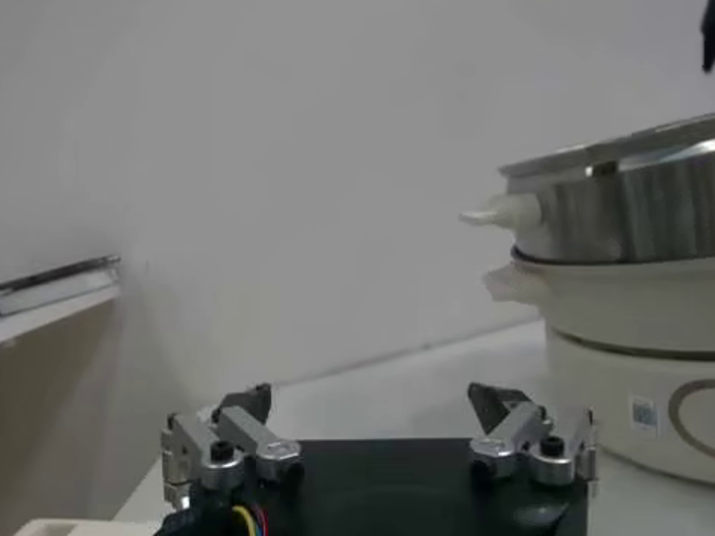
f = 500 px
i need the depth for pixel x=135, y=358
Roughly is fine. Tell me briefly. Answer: 71 cm, roughly.
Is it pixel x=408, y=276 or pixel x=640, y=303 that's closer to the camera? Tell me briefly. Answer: Pixel x=640, y=303, I think.
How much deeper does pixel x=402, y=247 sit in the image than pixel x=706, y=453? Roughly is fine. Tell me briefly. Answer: Estimated 42 cm.
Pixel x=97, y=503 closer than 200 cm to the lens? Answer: Yes
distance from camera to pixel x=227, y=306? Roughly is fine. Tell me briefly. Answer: I'd say 71 cm.
